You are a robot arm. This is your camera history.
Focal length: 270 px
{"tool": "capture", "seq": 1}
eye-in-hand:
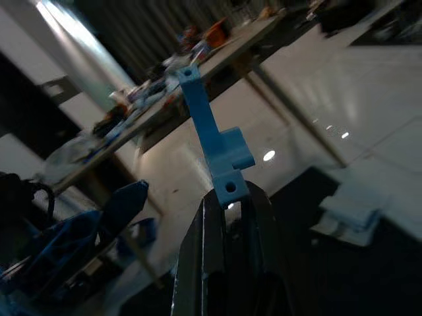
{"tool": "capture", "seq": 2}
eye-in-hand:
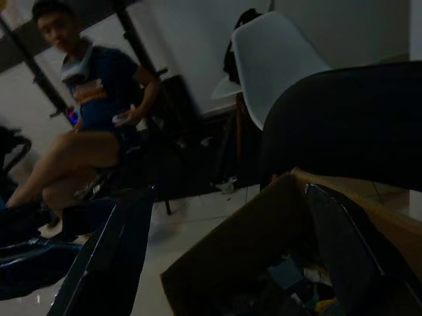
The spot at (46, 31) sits one thousand two hundred seventeen millimetres from the camera.
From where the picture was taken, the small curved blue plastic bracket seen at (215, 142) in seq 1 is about one hundred nineteen millimetres away.
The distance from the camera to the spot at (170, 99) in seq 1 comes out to one thousand ninety-seven millimetres.
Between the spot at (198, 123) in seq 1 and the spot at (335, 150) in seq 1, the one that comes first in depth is the spot at (198, 123) in seq 1.
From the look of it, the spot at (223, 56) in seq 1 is one thousand forty-one millimetres from the camera.
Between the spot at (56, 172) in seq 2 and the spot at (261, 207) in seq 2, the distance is nine hundred eight millimetres.
